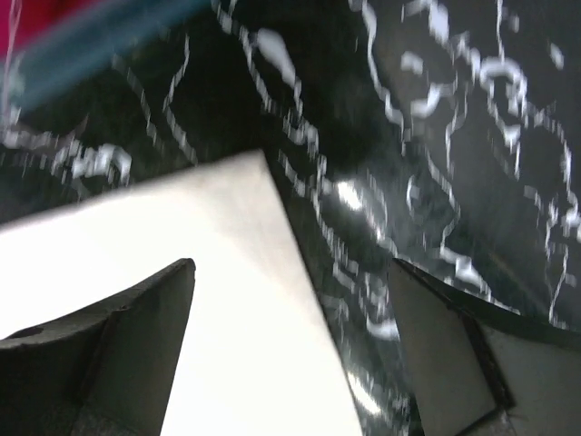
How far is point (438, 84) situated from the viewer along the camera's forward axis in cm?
17.4

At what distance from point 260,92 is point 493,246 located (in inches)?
6.55

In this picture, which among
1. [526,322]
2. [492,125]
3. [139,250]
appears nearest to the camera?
[526,322]

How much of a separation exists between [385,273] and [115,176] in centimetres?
16.8

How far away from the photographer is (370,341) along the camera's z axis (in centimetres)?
25.1

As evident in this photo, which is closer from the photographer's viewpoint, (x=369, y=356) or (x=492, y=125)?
(x=492, y=125)

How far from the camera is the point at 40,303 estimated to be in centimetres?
22.8

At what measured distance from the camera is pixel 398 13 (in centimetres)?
15.9

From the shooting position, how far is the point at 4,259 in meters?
0.212

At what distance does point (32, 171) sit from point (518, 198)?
270 millimetres

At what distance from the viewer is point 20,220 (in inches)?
7.90

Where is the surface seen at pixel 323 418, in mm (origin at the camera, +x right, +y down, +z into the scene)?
(24, 160, 287)

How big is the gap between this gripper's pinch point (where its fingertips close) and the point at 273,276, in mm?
76

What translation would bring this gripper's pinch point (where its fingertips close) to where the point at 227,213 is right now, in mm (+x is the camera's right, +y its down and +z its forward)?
(-36, -24, 53)

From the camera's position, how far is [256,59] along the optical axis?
166 mm

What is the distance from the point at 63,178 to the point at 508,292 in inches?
11.03

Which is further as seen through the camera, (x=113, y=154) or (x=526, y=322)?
(x=113, y=154)

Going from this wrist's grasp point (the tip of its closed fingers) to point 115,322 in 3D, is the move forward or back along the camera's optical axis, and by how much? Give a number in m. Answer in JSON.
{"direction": "back", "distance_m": 0.065}

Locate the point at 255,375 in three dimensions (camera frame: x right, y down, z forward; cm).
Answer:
(-2.9, 11.4, 26.3)

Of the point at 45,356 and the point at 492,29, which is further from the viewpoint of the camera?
the point at 492,29

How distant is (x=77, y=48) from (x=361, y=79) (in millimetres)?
133

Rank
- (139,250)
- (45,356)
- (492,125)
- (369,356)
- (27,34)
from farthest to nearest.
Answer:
(369,356)
(139,250)
(492,125)
(27,34)
(45,356)

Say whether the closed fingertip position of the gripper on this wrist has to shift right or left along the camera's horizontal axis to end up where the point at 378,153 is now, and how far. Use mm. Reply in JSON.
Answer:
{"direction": "right", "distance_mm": 46}

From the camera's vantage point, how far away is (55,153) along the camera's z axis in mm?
184

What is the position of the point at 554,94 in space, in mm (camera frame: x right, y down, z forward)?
(131, -65, 177)

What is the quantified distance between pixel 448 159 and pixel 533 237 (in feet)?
0.263

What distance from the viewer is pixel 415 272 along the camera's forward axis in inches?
4.88
